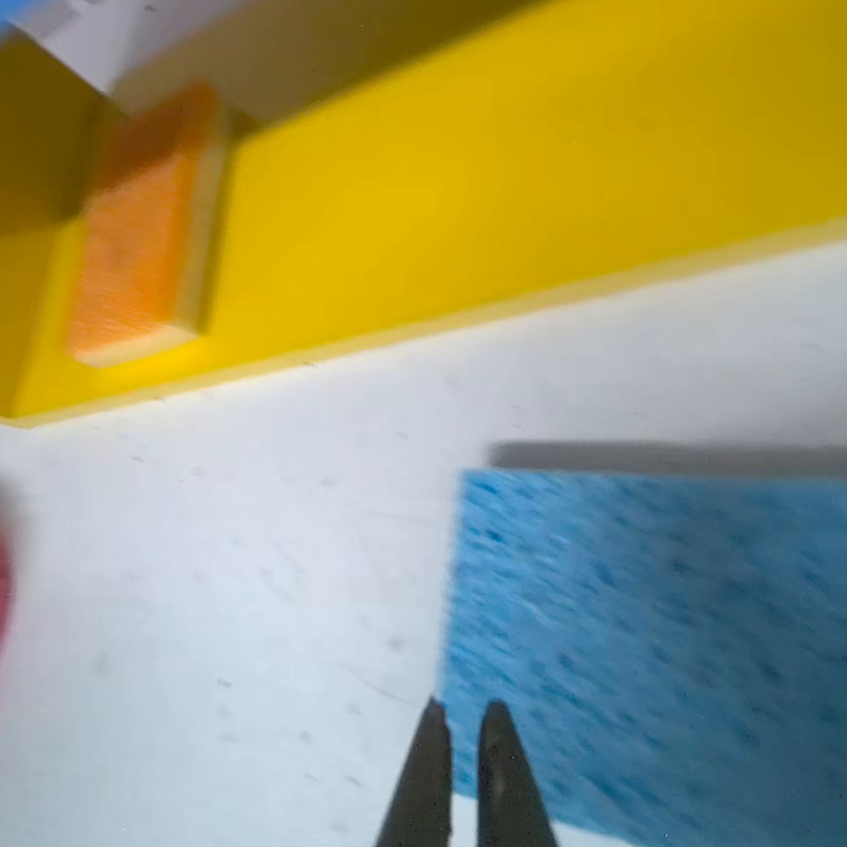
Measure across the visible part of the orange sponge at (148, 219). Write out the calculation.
True span ≈ 11.3 cm
Endpoints: (125, 361), (168, 101)
Span in the image = √((168 − 125)² + (361 − 101)²) = 264 px
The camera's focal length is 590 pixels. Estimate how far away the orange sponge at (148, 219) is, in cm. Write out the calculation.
Distance from the camera = focal length × true span ÷ span in the image = 590 × 11.3 ÷ 264 = 25.3 cm
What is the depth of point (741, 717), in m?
0.123
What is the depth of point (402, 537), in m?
0.188
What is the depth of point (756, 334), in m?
0.157
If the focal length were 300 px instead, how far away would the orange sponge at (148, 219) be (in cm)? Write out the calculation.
Distance from the camera = focal length × true span ÷ span in the image = 300 × 11.3 ÷ 264 = 12.8 cm
